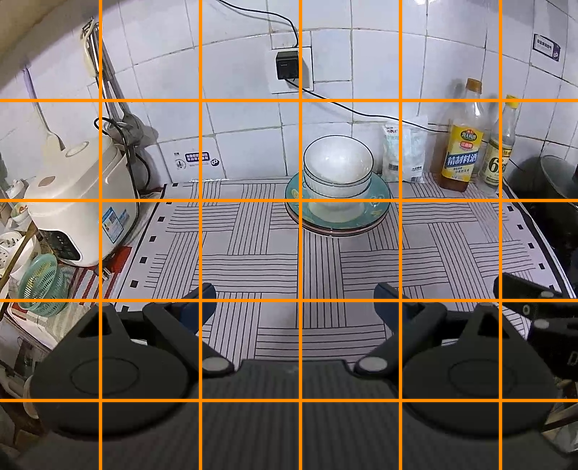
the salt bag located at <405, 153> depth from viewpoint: 51.0 centimeters
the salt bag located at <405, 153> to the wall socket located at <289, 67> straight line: 29.1 centimeters
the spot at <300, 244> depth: 47.9 centimeters
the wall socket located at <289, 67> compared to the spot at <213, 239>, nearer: the wall socket located at <289, 67>
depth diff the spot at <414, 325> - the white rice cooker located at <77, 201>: -29.3 centimeters
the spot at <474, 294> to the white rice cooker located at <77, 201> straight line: 70.1 centimeters
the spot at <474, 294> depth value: 36.1 centimeters
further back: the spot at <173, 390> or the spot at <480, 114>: the spot at <480, 114>
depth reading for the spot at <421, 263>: 41.6 centimeters
